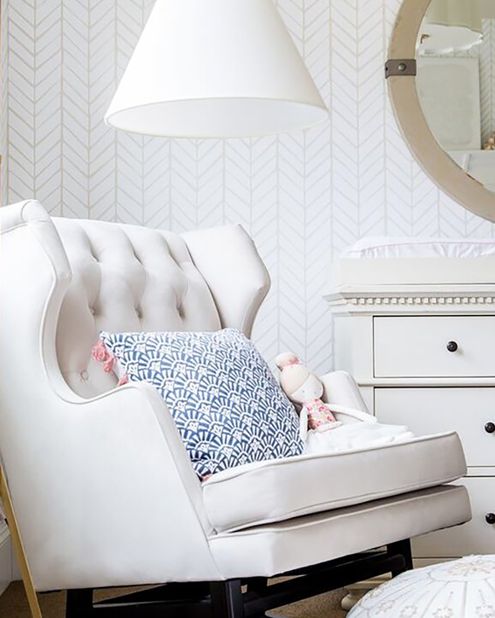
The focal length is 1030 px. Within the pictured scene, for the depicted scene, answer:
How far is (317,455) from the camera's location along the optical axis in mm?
1785

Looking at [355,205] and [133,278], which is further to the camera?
[355,205]

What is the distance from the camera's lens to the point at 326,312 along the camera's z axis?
3.18 metres

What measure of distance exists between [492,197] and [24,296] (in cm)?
169

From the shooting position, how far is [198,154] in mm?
3176

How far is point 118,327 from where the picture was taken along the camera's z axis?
2.28 m

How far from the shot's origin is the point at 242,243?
258cm

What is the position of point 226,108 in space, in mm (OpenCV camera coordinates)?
(-46, -432, 2230)

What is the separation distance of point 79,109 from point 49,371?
1.43 metres

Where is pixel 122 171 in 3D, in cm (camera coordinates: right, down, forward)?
(-38, -42, 316)

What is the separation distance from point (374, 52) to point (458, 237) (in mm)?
630

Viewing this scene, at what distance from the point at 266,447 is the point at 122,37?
63.8 inches

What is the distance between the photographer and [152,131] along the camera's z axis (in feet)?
7.07

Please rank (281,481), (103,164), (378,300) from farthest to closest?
(103,164), (378,300), (281,481)

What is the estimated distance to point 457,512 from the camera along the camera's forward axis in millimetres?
2107

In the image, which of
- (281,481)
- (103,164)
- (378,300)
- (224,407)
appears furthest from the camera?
(103,164)

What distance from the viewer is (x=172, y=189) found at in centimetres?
317

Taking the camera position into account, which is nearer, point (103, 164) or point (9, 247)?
point (9, 247)

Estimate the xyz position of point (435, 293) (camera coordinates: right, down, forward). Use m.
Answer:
(0.48, -0.04, 2.62)

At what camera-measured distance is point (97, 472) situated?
1.85 metres

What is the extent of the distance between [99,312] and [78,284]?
0.12 m

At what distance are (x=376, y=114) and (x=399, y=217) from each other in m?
0.33
